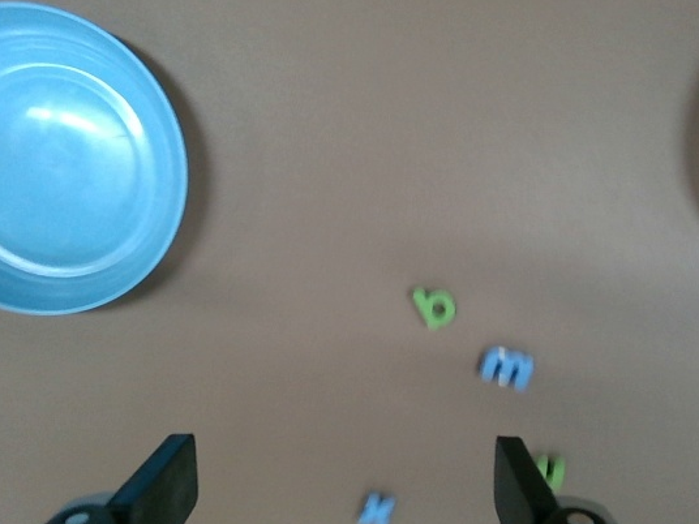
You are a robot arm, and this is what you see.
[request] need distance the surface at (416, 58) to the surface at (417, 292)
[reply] They're about 16.6 cm apart.
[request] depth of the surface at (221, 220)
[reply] 36.9 cm.
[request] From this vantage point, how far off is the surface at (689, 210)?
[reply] It's roughly 36.8 cm from the lens.
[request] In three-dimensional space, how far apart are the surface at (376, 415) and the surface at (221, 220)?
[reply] approx 18.9 cm
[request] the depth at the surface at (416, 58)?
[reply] About 35.2 cm.
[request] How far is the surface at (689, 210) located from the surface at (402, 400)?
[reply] It's about 26.3 cm.
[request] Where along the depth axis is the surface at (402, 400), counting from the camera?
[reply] Maybe 39.1 cm.
